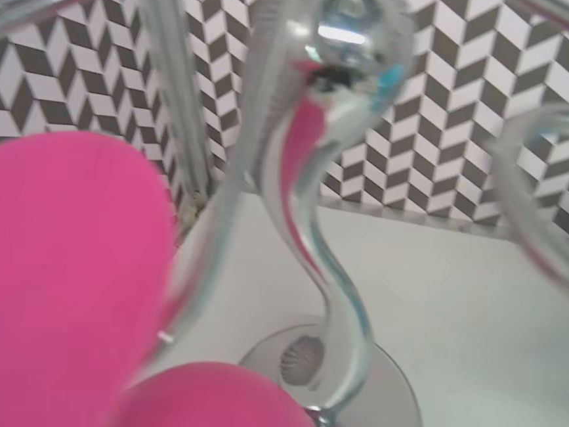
[request] Estimate the camera's range to pixel (377, 422).
[reply] The depth is 322 mm.
[request] Pixel (568, 399) — depth?
[reply] Somewhere near 360 mm.
[request] How far from the camera would you say pixel (434, 87) is?
[reply] Around 423 mm.
[request] From the camera's point of view, which is nearer: pixel (51, 73) or pixel (501, 342)?
[reply] Pixel (51, 73) sits closer.
[request] In this picture, how far from the camera is pixel (424, 42)?
[reply] Its depth is about 398 mm.
[request] Let me know the depth of pixel (440, 257).
[reply] It's 457 mm away.
